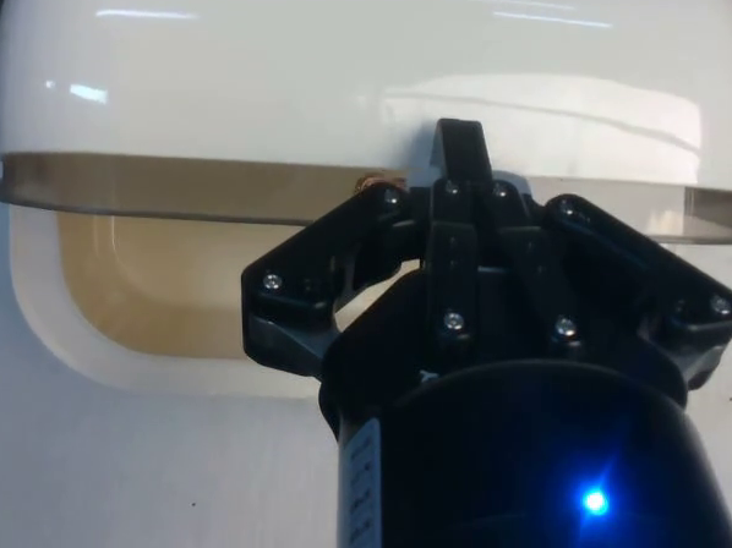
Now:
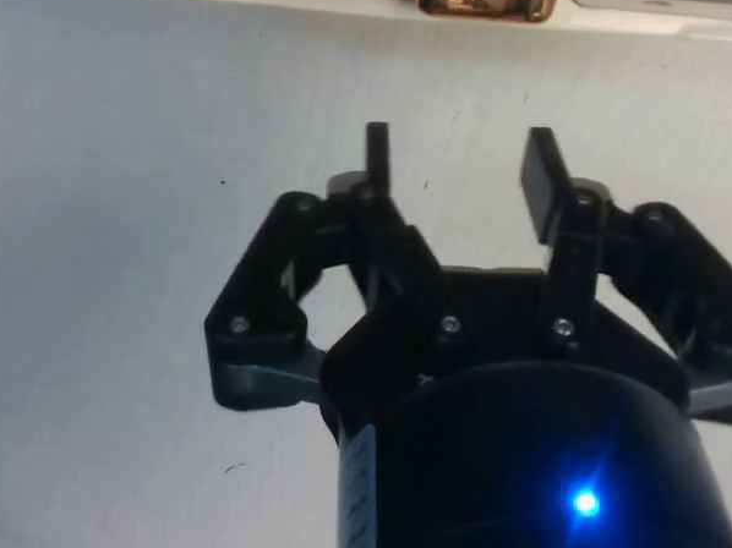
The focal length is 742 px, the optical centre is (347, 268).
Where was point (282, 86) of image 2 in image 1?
[240, 428]
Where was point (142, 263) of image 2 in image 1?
out of view
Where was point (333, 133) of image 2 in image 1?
[279, 461]
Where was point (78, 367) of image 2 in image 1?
out of view
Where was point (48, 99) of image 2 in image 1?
[64, 448]
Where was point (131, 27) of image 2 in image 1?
[132, 393]
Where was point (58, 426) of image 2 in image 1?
out of view
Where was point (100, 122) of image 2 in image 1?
[102, 463]
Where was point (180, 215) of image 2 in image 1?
[158, 534]
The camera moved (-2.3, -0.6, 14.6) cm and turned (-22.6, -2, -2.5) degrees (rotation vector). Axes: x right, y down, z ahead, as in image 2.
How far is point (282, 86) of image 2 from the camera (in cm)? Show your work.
Match in image 1: (240, 428)
Lens distortion: small
With the camera's turn undone = (240, 428) rotated by (22.6, 2, 2.5) degrees = (267, 127)
Disparity in y = 127 - 86 = 41 px
Pixels from centre = 127 - 268 = -141 px
Depth = (focal length · move down - pixels from centre · move ahead) / disparity = (742 · (-0.6) - (-141) · 14.6) / 41 = (-445.2 - (-2058.6)) / 41 = 1613.4 / 41 = 39.4 cm
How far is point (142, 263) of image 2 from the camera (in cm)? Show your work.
Match in image 1: out of view, so can't triangulate
Depth ≈ 44.3 cm
